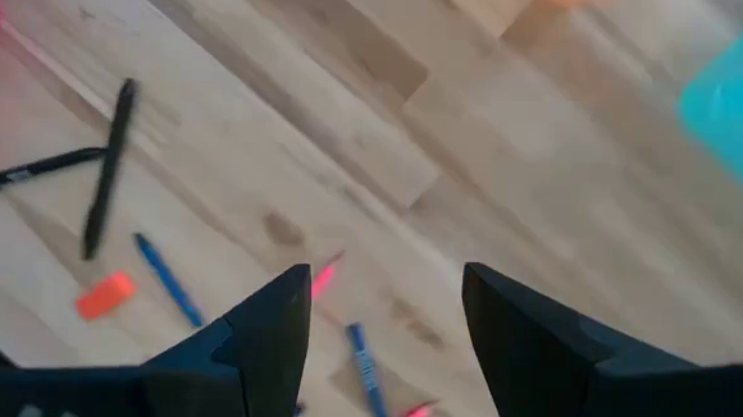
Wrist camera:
What's the orange eraser's width?
[A] 0.5 inches
[B] 1.0 inches
Answer: [B] 1.0 inches
Depth estimate for the orange eraser, please.
[A] 12.8 inches
[B] 5.9 inches
[C] 28.0 inches
Answer: [A] 12.8 inches
